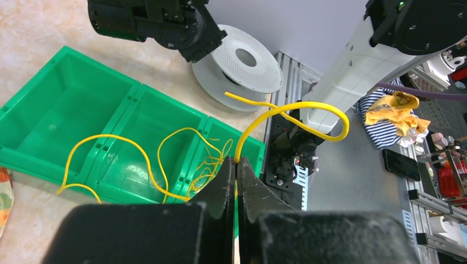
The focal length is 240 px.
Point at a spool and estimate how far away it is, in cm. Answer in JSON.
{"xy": [239, 71], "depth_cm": 52.5}
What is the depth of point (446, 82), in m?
1.12
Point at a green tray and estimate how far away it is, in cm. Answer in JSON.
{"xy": [67, 107], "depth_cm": 39.2}
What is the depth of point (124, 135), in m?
0.39
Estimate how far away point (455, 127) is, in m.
2.98
